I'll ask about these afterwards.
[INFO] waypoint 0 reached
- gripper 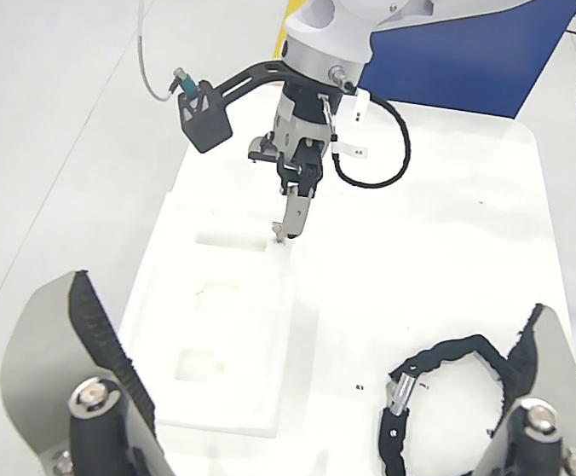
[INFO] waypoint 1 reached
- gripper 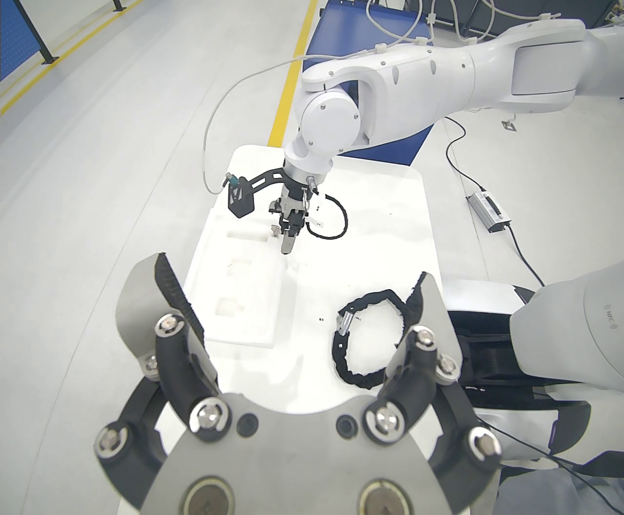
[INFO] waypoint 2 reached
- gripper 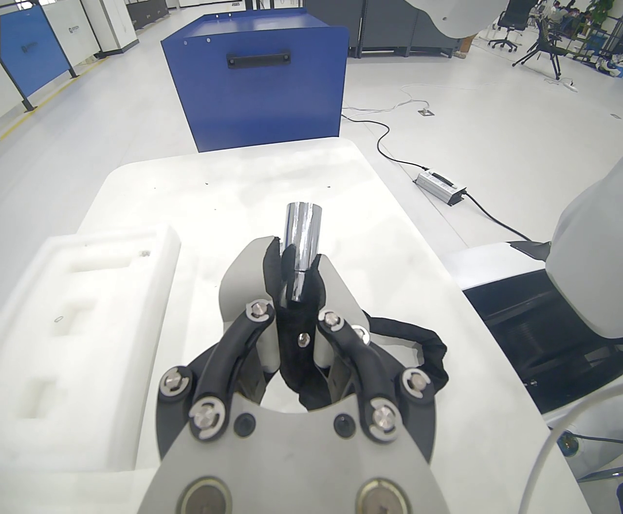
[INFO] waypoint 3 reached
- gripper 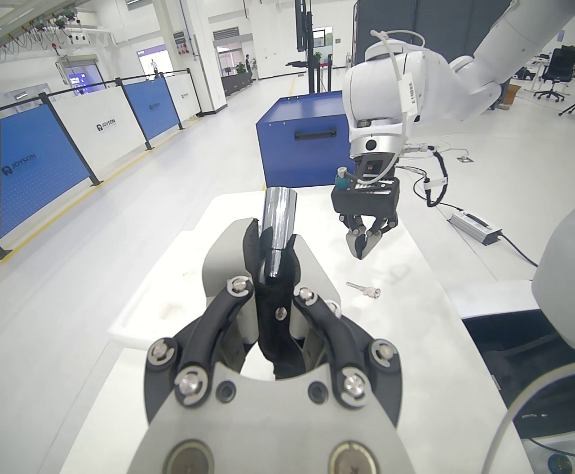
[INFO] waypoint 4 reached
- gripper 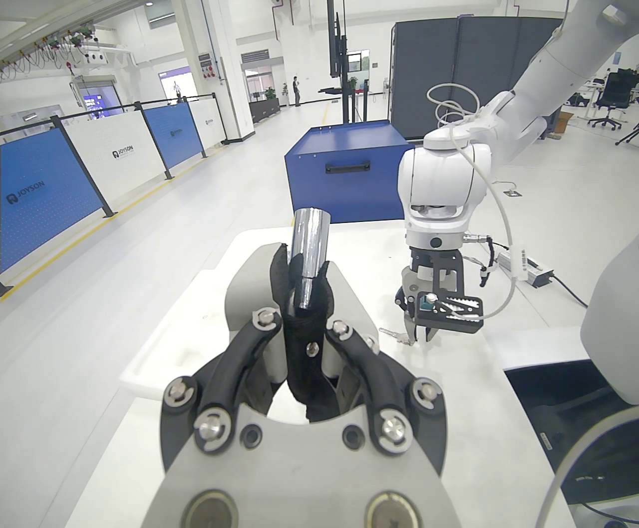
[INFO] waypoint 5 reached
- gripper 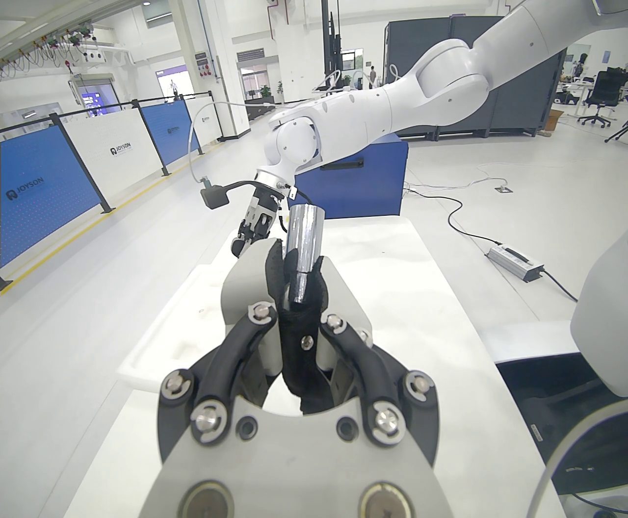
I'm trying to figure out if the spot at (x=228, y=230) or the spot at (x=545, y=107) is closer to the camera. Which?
Going with the spot at (x=228, y=230).
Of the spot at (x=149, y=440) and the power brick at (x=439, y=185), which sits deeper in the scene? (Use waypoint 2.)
I'd go with the power brick at (x=439, y=185).
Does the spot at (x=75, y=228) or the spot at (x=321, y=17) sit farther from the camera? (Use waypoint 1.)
Probably the spot at (x=75, y=228).
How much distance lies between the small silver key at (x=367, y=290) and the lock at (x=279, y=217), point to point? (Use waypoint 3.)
It comes to 35.5 cm.
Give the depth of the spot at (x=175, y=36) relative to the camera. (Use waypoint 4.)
The depth is 515.8 cm.
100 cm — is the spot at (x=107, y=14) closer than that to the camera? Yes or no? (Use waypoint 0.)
no
